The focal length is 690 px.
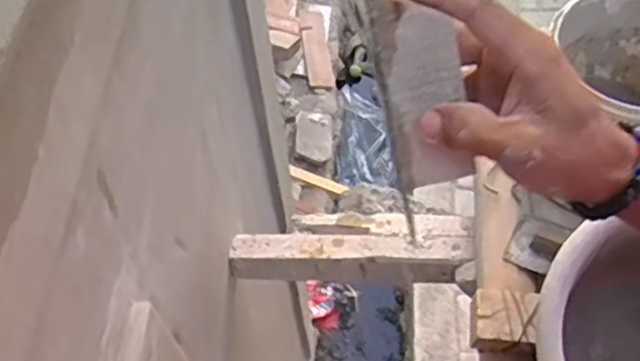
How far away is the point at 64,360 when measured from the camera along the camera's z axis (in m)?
0.397

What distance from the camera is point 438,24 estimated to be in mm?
338

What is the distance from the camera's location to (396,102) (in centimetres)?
35.1

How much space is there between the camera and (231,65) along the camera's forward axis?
81.6 centimetres

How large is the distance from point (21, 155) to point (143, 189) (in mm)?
225

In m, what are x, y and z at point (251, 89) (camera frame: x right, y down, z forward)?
(-0.093, -0.122, 0.926)

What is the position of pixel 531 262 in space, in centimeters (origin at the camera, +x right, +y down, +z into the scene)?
(23.3, 9.0, 75.7)

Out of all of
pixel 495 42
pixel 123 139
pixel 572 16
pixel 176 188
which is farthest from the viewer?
pixel 572 16

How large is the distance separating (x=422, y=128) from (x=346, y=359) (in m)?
2.178

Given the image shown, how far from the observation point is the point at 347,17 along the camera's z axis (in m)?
2.834

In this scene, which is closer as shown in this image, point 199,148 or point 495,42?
point 495,42

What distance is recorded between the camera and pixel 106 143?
1.420 ft

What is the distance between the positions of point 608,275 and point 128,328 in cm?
46.6

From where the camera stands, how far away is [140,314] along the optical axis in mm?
493

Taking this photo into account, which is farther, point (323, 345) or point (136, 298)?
point (323, 345)

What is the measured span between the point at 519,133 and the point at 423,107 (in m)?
0.050

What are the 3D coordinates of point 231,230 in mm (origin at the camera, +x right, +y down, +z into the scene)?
(-112, 63, 861)

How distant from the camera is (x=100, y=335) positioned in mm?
438

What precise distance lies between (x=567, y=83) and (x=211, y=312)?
1.704 feet

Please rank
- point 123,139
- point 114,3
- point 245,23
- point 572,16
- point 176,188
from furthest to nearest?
point 245,23 → point 572,16 → point 176,188 → point 123,139 → point 114,3

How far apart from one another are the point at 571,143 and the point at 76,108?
0.826 ft

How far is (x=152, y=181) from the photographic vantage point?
55.1cm
